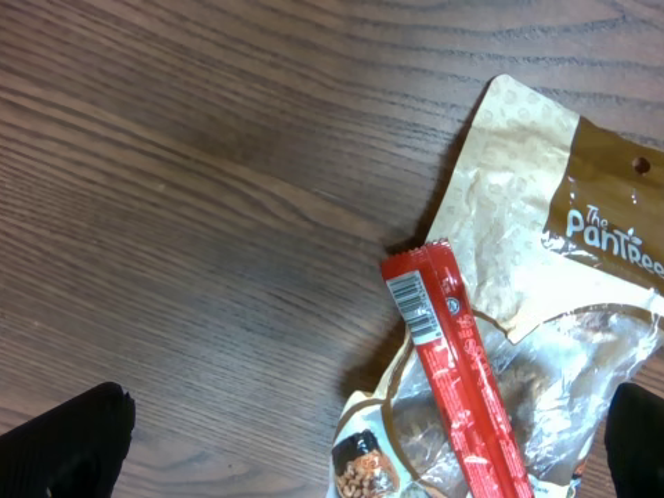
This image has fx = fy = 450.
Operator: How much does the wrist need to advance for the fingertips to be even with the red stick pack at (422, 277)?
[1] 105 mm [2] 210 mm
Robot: [1] 105 mm
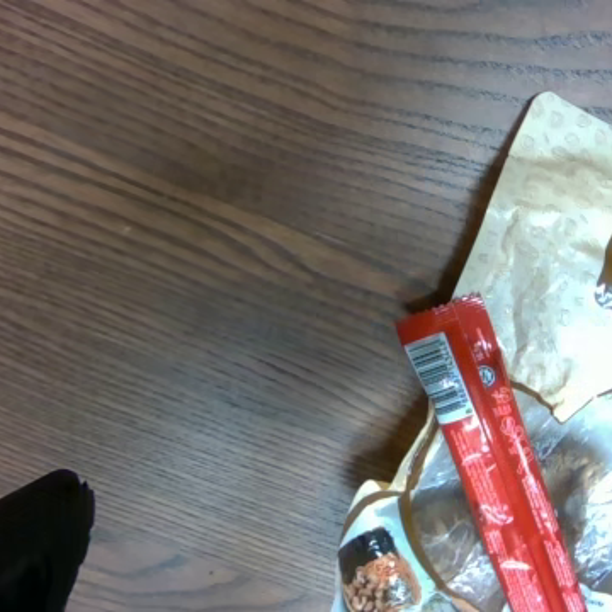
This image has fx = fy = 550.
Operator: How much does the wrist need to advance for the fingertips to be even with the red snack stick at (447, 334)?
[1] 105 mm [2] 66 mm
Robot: [1] 105 mm
